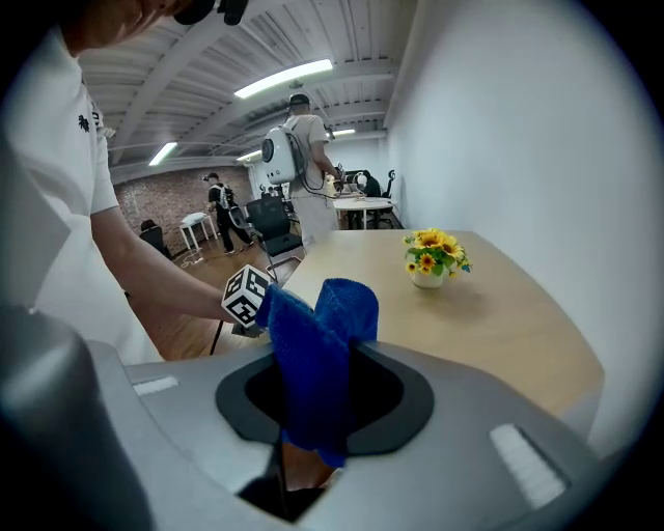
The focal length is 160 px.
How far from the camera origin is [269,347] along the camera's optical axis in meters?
0.079

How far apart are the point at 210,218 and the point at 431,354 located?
5.319 m

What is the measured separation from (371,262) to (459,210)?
2.967 ft

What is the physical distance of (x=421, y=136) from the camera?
137.0 centimetres

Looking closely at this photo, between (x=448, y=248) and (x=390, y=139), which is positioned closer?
(x=448, y=248)

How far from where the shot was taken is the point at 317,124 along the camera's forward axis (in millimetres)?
890

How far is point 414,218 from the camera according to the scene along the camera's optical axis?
6.782ft

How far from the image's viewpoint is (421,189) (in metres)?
1.656

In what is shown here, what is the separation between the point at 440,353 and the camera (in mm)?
254

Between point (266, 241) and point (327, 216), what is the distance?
0.942 meters

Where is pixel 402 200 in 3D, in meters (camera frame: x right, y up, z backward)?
(1.320, 1.132, -2.736)

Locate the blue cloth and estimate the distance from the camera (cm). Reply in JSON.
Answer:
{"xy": [310, 341], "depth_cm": 7.5}

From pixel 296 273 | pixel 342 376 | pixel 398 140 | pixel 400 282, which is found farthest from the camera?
pixel 398 140

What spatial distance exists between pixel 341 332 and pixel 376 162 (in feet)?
16.733

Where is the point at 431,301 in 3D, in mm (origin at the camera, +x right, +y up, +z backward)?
(271, -114, -383)

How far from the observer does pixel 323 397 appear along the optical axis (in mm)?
72

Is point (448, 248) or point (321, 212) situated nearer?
point (448, 248)

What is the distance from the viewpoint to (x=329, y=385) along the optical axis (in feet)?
0.243
